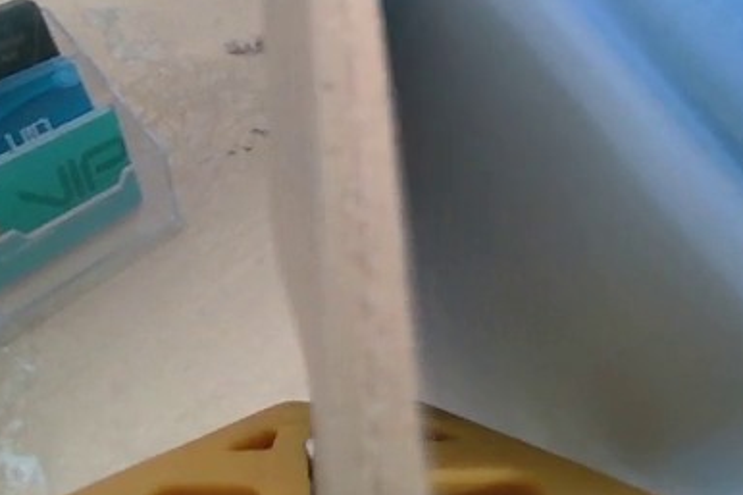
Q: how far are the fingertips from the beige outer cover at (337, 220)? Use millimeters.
Distance is 49mm.

